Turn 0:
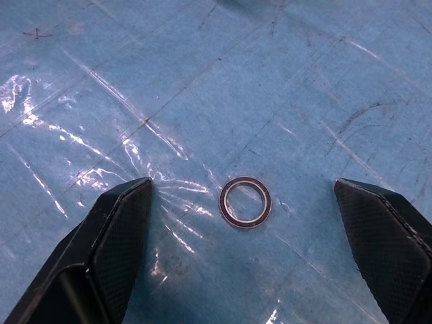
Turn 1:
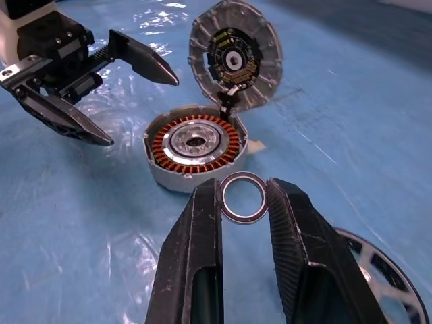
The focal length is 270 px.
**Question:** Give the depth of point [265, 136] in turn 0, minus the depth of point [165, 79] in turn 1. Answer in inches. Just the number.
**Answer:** -4.4

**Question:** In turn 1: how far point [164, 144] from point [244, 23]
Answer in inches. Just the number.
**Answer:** 4.7

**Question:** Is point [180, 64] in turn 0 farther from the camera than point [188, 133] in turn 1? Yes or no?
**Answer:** No

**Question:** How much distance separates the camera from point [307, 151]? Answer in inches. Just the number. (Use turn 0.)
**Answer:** 4.5

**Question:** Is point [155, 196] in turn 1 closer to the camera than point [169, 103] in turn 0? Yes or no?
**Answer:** No

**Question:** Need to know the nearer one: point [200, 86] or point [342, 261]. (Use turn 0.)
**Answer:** point [342, 261]

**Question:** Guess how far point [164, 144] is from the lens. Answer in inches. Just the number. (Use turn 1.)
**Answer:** 9.4

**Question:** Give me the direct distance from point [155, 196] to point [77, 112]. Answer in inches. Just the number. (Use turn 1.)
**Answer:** 3.7

